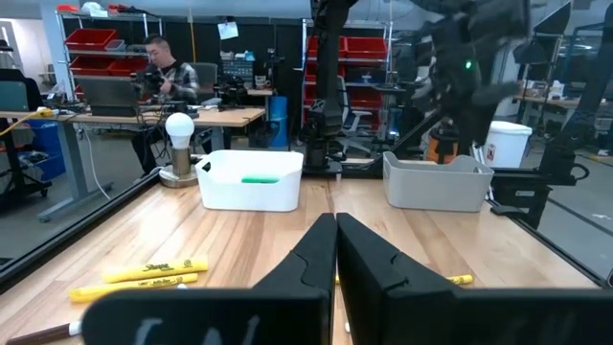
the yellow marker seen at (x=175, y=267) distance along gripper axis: 23.5 centimeters.
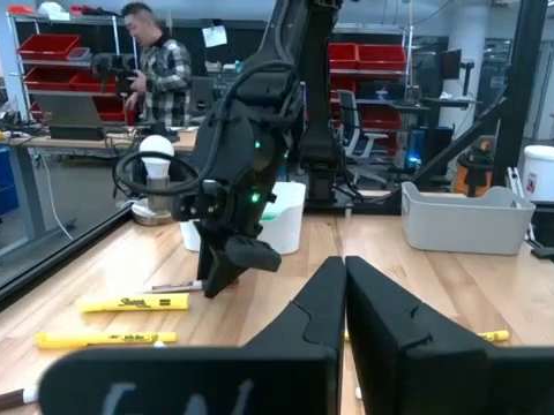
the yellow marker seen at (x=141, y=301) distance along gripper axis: 27.2 centimeters.
